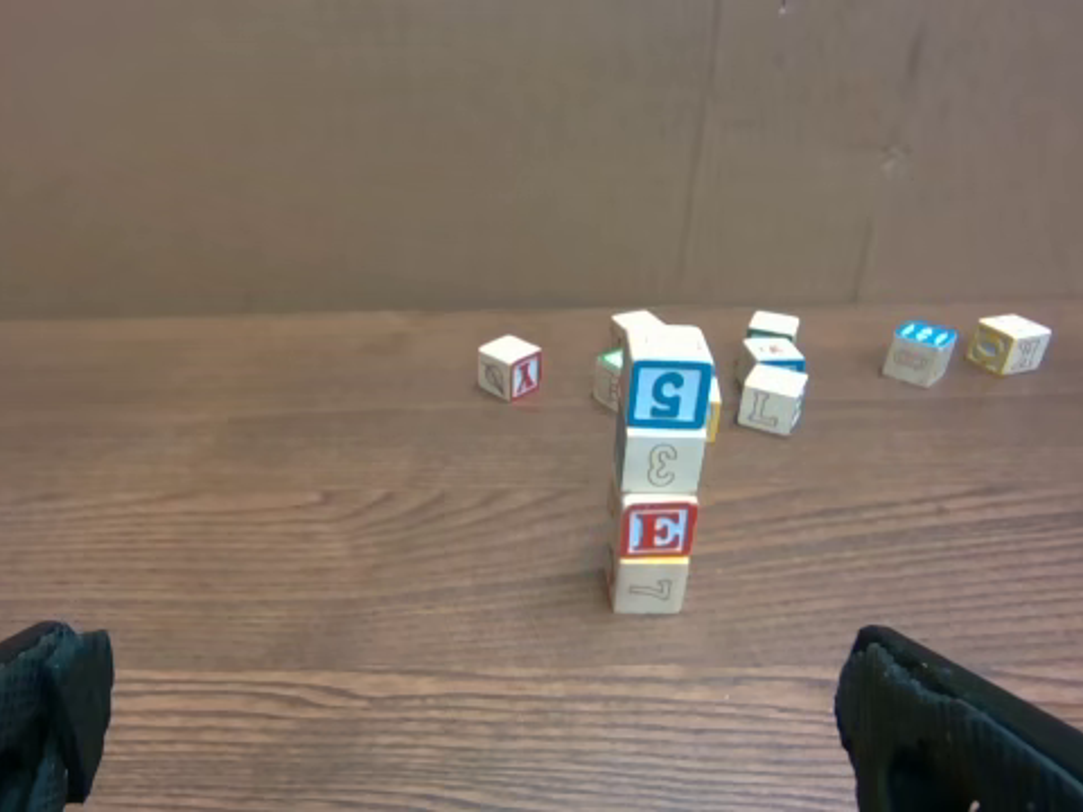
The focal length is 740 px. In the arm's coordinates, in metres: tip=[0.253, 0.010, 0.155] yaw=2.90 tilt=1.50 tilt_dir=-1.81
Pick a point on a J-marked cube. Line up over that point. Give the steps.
J-marked cube: pixel (506, 357)
Going straight down, the gripper lands: below the picture
Gap right in the picture ≈ 0.035 m
Gap up in the picture ≈ 0.359 m
Picture right, in the arm's axes = (cos(yaw), sin(yaw)) = (cos(2.90), sin(2.90)) = (-0.971, 0.239)
Picture up, in the arm's axes = (-sin(yaw), cos(yaw)) = (-0.239, -0.971)
Move = gap right * picture right + gap up * picture up = 0.035 * (-0.971, 0.239) + 0.359 * (-0.239, -0.971) = (-0.120, -0.340) m
Goal = tip + move = (0.253, 0.010) + (-0.120, -0.340) = (0.133, -0.330) m
Distance to move = sqrt((-0.120)^2 + (-0.340)^2) = 0.361 m
Lined up already (within 0.02 m)? 0.361 >= 0.02, so no
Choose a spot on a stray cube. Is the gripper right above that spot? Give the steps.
Stray cube: pixel (772, 395)
Going straight down, the gripper lands: below the picture
Gap right in the picture ≈ 0.188 m
Gap up in the picture ≈ 0.309 m
Picture right, in the arm's axes = (cos(yaw), sin(yaw)) = (cos(2.90), sin(2.90)) = (-0.971, 0.239)
Picture up, in the arm's axes = (-sin(yaw), cos(yaw)) = (-0.239, -0.971)
Move = gap right * picture right + gap up * picture up = 0.188 * (-0.971, 0.239) + 0.309 * (-0.239, -0.971) = (-0.256, -0.255) m
Goal = tip + move = (0.253, 0.010) + (-0.256, -0.255) = (-0.003, -0.245) m
Distance to move = sqrt((-0.256)^2 + (-0.255)^2) = 0.361 m
Lined up (within 0.02 m)? 0.361 >= 0.02, so no
